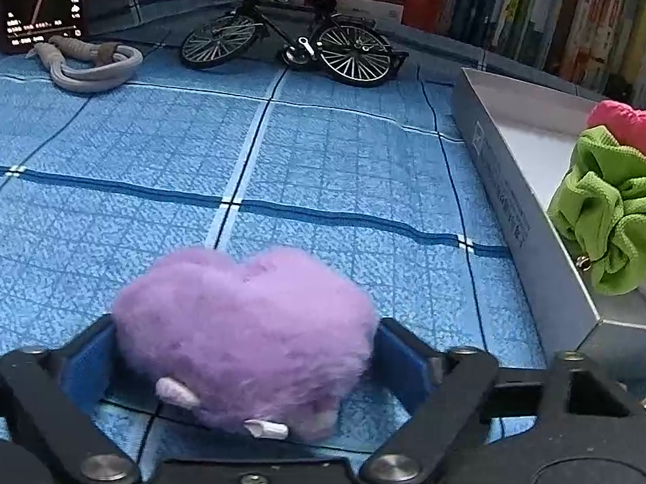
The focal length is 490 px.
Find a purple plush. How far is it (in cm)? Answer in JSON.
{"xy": [257, 345], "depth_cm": 12.0}
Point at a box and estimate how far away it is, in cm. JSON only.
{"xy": [518, 128], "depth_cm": 31.7}
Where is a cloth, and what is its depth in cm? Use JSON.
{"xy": [613, 211], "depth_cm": 16.7}
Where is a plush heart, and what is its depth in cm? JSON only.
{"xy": [643, 130], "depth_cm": 17.8}
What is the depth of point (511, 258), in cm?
20.7
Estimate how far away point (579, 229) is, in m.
0.18
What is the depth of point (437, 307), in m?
0.18
